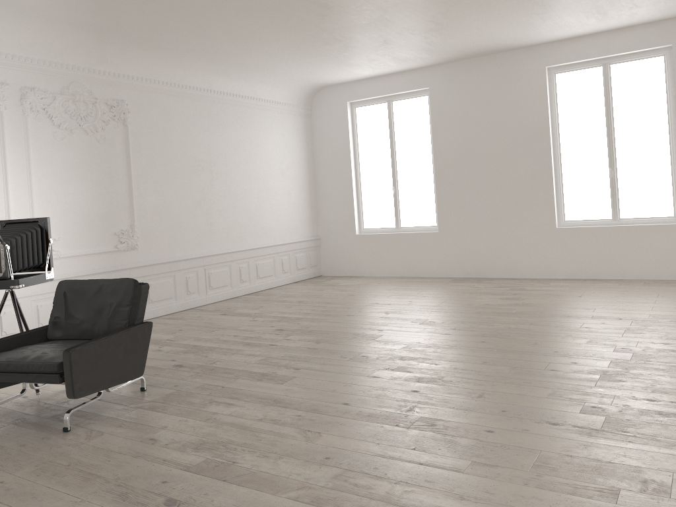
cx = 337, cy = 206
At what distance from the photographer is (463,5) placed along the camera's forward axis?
7.27 metres

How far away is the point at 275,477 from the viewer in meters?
3.18

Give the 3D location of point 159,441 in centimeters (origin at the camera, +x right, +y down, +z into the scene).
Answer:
(-116, 153, 379)

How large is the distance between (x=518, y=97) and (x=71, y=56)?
680cm

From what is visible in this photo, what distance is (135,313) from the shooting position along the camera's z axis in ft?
15.9

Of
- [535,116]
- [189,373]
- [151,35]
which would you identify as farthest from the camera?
[535,116]

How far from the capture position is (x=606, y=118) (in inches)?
361

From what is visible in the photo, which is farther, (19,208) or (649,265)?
(649,265)

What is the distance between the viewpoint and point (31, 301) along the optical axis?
22.6 feet

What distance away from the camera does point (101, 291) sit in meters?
4.90

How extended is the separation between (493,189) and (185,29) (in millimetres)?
5643

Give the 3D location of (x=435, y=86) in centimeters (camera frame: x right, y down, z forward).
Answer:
(175, -216, 1051)

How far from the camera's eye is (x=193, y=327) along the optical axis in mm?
7485

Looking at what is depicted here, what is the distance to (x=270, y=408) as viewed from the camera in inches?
169

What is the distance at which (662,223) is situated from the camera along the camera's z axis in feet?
28.9

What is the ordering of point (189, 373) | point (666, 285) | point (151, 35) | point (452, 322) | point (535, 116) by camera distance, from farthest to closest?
point (535, 116) > point (666, 285) > point (151, 35) > point (452, 322) > point (189, 373)

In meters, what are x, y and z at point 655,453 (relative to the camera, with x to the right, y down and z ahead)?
(1.72, 1.34, 3.16)

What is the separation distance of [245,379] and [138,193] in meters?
4.17

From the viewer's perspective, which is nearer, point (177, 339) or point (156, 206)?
point (177, 339)

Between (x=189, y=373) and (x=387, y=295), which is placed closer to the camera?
(x=189, y=373)

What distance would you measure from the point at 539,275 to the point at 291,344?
5.18 metres

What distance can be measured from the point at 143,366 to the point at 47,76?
430 cm

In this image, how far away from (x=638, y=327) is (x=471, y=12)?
4.29 metres
